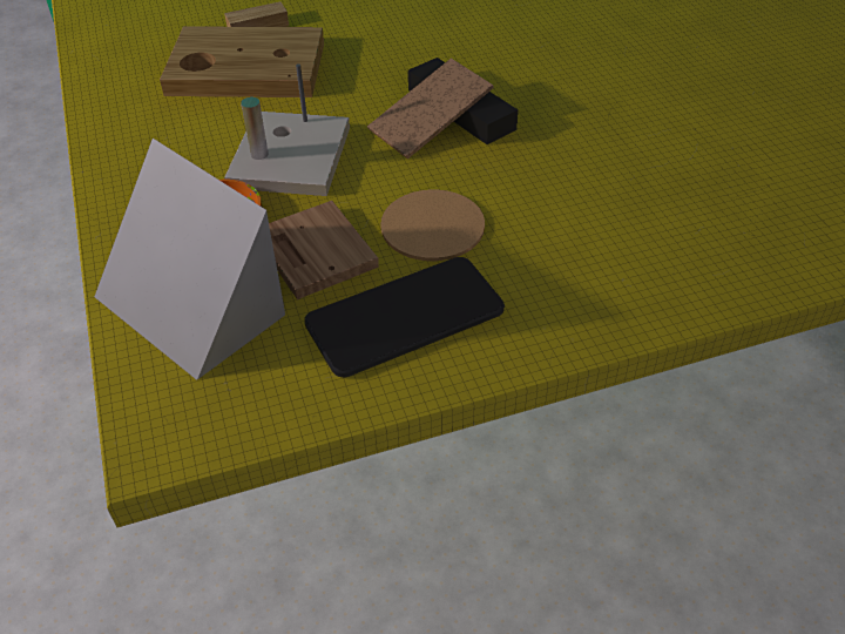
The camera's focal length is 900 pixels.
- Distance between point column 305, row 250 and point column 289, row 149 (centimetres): 14.9
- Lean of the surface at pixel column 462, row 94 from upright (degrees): 72
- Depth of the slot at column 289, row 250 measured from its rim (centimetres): 0.9
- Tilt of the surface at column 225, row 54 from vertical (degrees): 90
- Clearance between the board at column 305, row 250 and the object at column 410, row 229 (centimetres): 2.1
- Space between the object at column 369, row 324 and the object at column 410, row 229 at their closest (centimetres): 0.6
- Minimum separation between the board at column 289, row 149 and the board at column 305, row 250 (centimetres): 2.1
